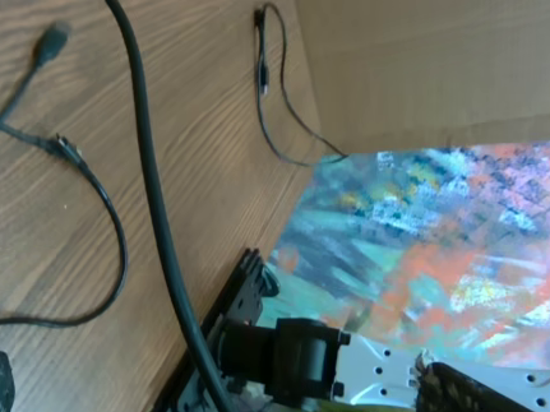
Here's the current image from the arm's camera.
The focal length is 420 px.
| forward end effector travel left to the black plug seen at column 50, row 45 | 11 inches |
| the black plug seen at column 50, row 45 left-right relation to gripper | left |
